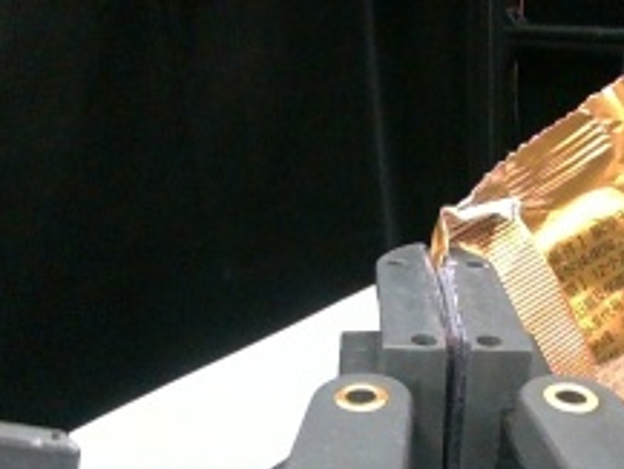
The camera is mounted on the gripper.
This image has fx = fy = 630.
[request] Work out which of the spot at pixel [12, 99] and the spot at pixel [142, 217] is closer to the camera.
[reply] The spot at pixel [12, 99] is the nearer one.
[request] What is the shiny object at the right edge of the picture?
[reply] A gold foil packet
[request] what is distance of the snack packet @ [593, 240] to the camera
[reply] Roughly 11.6 centimetres.
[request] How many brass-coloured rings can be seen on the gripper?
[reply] Two
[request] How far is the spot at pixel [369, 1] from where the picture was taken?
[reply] Maybe 126.9 centimetres.
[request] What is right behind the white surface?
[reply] A black curtain or backdrop is behind the white surface.
